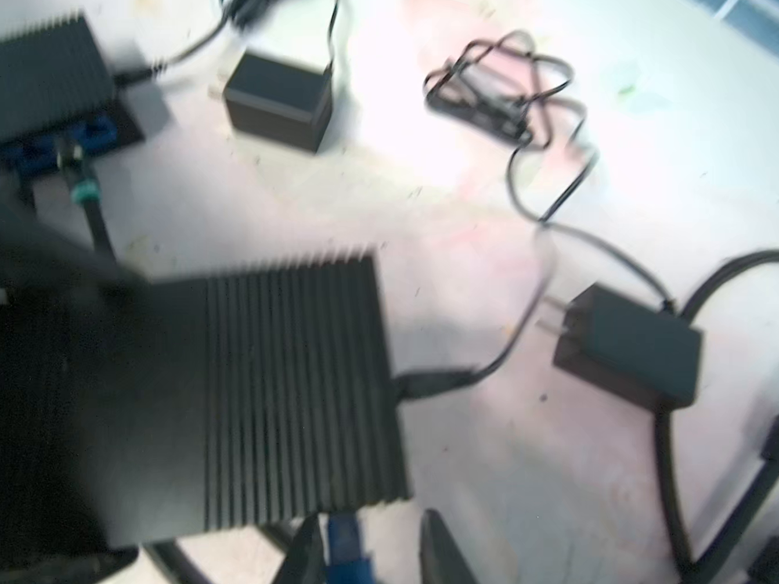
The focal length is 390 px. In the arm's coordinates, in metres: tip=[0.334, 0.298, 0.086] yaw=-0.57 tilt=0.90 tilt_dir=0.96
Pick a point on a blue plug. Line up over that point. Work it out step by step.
Blue plug: pixel (346, 552)
Going straight down, the gripper lands at: (360, 530)
Offset right in the picture ≈ -0.003 m
Offset up in the picture ≈ -0.004 m
Picture right, in the arm's axes = (cos(yaw), sin(yaw)) = (cos(-0.57), sin(-0.57)) = (0.842, -0.540)
Picture up, in the arm's axes = (-sin(yaw), cos(yaw)) = (0.540, 0.842)
Move = offset right × picture right + offset up × picture up = -0.003 × (0.842, -0.540) + (-0.004) × (0.540, 0.842) = (-0.005, -0.002) m
Target = tip + move = (0.334, 0.298) + (-0.005, -0.002) = (0.329, 0.296) m
Length of the move = √((-0.005)² + (-0.002)²) = 0.005 m
Lined up before the move (within 0.02 m)? 0.005 < 0.02, so yes
